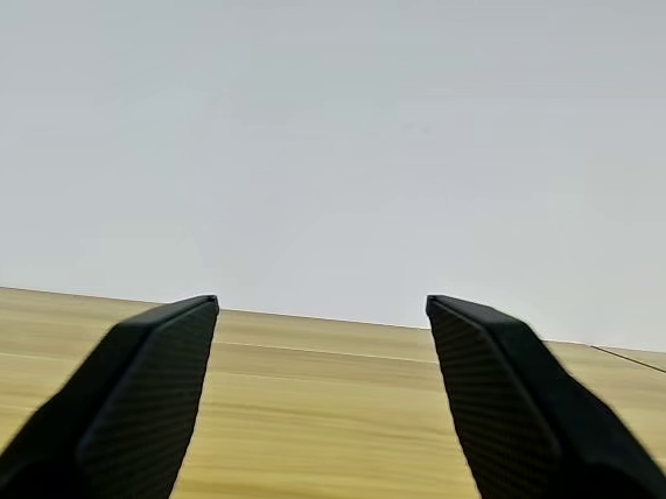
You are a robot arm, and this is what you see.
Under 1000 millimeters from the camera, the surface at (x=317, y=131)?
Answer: Yes
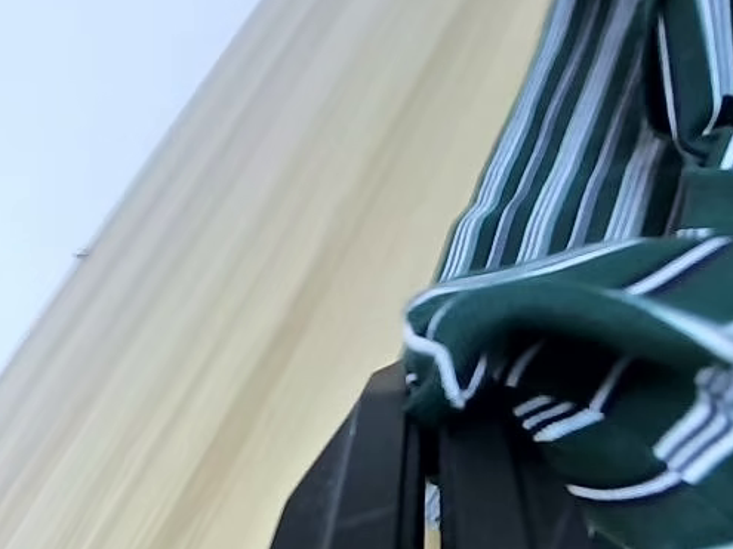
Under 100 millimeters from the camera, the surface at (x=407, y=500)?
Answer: Yes
